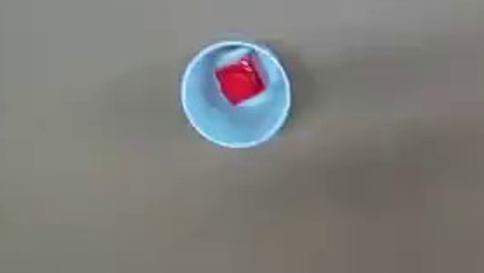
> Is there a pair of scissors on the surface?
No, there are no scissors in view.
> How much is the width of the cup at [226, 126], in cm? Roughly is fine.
It measures about 8 cm.
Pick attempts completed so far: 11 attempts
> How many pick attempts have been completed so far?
11 attempts
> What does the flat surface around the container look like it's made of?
It is a plain, smooth grey-brown surface, but its material can't be told from this blurry view.
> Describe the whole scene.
A round, light blue container, like a cup or bowl, sits on a plain grey-brown surface. Inside it is a small item that is red with some white at its edges. The rest of the surface is empty apart from soft shadows.
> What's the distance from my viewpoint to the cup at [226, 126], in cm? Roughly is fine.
51 cm or so.
